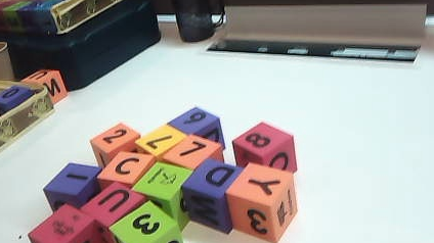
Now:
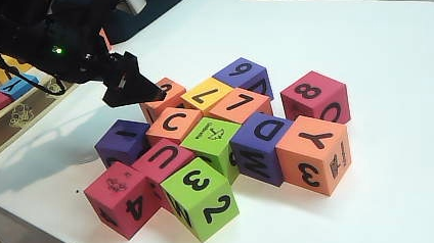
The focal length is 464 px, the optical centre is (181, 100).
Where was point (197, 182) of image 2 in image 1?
[146, 226]
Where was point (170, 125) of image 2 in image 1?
[122, 169]
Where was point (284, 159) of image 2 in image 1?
[233, 205]
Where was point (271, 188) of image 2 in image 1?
[221, 236]
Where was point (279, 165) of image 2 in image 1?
[229, 212]
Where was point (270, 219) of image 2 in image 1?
out of view
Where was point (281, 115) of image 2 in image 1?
[232, 163]
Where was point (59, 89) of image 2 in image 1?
[10, 132]
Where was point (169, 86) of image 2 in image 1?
[123, 131]
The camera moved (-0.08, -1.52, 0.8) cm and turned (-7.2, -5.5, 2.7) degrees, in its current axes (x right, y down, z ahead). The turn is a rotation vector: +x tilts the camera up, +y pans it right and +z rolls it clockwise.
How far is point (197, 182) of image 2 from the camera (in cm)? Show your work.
Same point in image 1: (146, 226)
Lens distortion: small
Corrected for the turn = (146, 226) rotated by (7.2, 5.5, -2.7) degrees = (195, 165)
Shift in y = 165 - 182 = -17 px
Pixels from centre = 165 - 100 = 65 px
Depth = (focal length × move down - pixels from centre × move ahead) / shift = (464 × (-1.52) - 65 × 0.8) / (-17) = (-705.28 - 52) / (-17) = -757.28 / (-17) = 44.5 cm
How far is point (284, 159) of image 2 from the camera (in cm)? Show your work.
Same point in image 1: (233, 205)
Lens distortion: small
Corrected for the turn = (233, 205) rotated by (7.2, 5.5, -2.7) degrees = (281, 143)
Shift in y = 143 - 159 = -16 px
Pixels from centre = 143 - 100 = 43 px
Depth = (focal length × move down - pixels from centre × move ahead) / shift = (464 × (-1.52) - 43 × 0.8) / (-16) = (-705.28 - 34.4) / (-16) = -739.68 / (-16) = 46.2 cm
